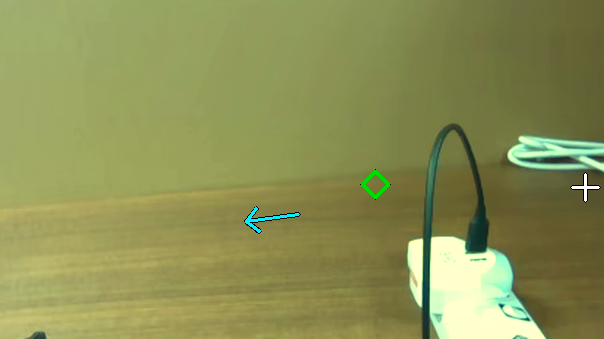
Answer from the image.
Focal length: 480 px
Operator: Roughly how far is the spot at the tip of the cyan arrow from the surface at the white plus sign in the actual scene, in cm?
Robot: Estimated: 39.9 cm.
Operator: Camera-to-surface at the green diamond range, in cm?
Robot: I'd estimate 61.4 cm.
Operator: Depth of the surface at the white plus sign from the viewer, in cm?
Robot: The depth is 56.8 cm.
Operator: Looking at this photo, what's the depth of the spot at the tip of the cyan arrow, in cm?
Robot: That's 54.3 cm.
